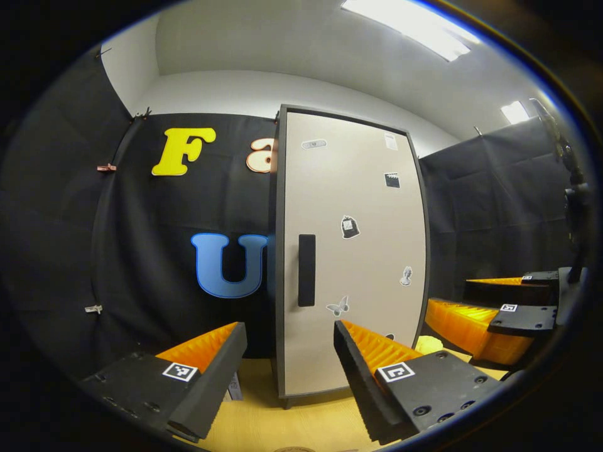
From the camera's point of view, is the surface at (328, 319) more than 9 in away?
yes
The surface at (353, 198) is how far from the camera (inches)?
16.4
Is the surface at (299, 76) further back in the scene than the surface at (181, 330)?
yes
Tell me the distance between the surface at (328, 319) and the surface at (170, 321). Measure in inches.
26.7
For this image, determine the depth of the surface at (170, 321). Measure in inches.
23.9
Please report the distance between the lens and the surface at (353, 212). Measure in inches.
16.2
Let me check the distance from the surface at (353, 198) to the surface at (181, 330). Measure in inches.
33.2
Tell me the distance between the camera and the surface at (125, 299). Measure in inches.
21.9
